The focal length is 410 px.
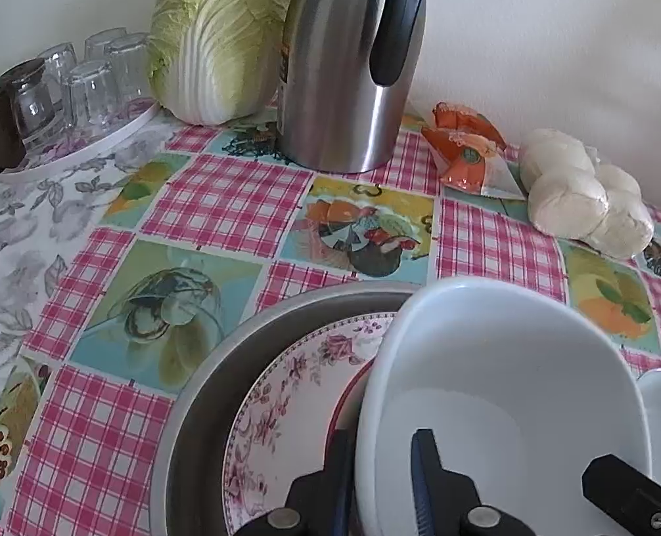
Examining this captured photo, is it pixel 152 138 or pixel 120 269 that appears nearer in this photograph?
pixel 120 269

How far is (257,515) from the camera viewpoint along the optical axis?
0.484 feet

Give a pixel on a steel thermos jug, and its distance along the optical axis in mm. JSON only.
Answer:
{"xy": [353, 52], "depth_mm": 303}

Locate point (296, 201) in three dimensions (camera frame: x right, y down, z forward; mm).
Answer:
(-30, -58, 348)

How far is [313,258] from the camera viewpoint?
0.307 metres

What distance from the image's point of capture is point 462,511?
7.0 cm

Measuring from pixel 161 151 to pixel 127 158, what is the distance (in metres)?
0.039

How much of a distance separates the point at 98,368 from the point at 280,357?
144mm

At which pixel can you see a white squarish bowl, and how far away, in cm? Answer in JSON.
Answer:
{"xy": [511, 400], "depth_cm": 14.4}

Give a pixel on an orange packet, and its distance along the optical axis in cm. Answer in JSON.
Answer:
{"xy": [464, 149], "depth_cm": 36.3}

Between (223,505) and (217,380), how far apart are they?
0.057 meters

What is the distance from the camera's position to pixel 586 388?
0.417 ft

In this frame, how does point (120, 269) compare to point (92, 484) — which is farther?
point (120, 269)

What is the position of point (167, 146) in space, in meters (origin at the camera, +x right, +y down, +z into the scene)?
(-0.178, -0.137, 0.404)

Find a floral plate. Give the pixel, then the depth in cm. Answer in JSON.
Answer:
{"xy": [282, 412], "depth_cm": 18.4}

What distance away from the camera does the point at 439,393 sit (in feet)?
0.475

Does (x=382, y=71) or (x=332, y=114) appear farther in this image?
(x=332, y=114)

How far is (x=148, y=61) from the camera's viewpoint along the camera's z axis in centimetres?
36.0

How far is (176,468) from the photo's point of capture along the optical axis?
5.65 inches

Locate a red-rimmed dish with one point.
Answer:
[343,405]

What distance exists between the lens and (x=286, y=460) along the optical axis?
0.174 meters

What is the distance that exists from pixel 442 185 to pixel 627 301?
221 millimetres

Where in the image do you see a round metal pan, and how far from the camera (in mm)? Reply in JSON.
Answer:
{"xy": [202, 386], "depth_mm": 169}
